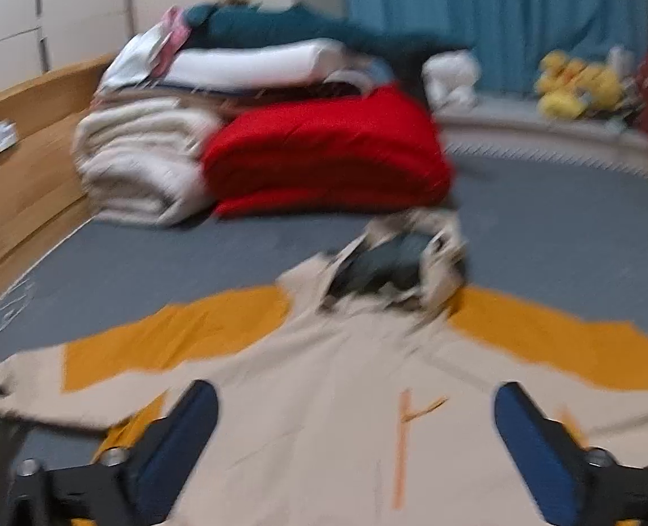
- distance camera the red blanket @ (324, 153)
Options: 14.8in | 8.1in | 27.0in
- 27.0in
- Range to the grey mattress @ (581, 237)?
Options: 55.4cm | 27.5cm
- 55.4cm
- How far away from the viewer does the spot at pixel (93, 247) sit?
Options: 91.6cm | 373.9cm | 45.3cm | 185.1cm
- 91.6cm
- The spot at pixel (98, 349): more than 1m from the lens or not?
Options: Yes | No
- No
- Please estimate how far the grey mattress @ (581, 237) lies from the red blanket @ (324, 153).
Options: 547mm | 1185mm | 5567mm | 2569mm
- 547mm
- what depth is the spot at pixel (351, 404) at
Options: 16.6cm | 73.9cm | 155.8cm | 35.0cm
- 35.0cm
